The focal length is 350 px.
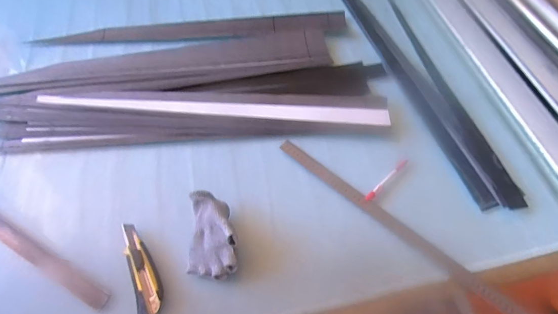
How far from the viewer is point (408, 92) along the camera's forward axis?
79.9 cm

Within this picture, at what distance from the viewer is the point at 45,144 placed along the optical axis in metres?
0.72

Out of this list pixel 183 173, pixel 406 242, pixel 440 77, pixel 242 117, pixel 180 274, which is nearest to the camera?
pixel 180 274

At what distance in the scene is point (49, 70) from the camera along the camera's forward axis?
828mm

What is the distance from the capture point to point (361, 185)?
2.217 feet

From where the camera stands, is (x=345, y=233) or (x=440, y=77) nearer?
(x=345, y=233)

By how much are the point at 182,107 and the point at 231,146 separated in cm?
14.8

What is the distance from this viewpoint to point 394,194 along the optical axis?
0.71m

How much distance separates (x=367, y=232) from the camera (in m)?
0.64

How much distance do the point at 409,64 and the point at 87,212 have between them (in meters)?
0.80

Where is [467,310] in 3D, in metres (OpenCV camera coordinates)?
(0.596, 0.484, 1.091)

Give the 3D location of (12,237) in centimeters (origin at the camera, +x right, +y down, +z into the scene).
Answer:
(-45.1, 13.5, 61.8)

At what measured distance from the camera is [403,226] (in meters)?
0.65

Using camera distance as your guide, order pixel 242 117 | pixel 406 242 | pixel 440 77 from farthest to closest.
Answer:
pixel 440 77
pixel 242 117
pixel 406 242

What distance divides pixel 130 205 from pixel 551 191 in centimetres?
83.5

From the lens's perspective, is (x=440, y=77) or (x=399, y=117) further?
(x=440, y=77)

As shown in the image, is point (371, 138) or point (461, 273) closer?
point (461, 273)

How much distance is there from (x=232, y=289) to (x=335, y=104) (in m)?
0.45

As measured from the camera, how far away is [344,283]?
0.61 metres

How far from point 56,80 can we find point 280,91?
508mm

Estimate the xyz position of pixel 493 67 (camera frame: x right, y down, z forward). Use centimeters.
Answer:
(55.3, -23.0, 87.4)

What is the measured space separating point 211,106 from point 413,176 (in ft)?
1.52

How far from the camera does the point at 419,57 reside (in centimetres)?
90.5
